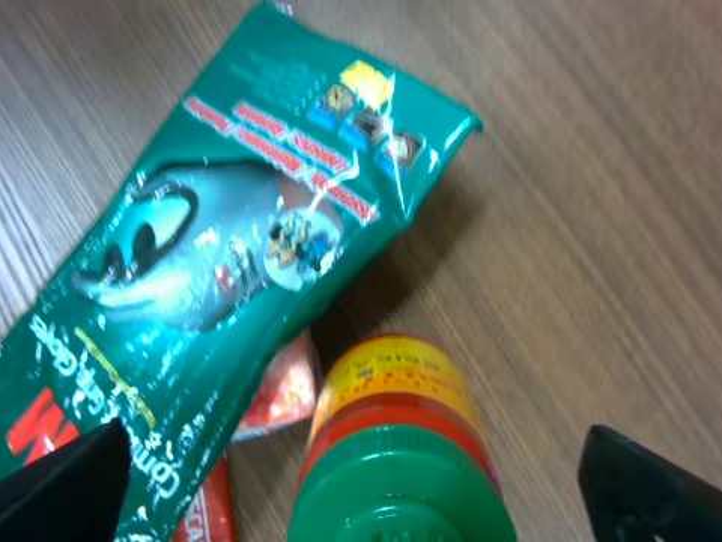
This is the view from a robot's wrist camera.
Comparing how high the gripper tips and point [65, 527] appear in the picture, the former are higher.
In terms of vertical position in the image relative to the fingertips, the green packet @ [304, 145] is further up.
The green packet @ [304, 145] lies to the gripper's left.
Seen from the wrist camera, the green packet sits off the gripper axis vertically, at 3.4 cm up.
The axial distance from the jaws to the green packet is 13.2 cm.
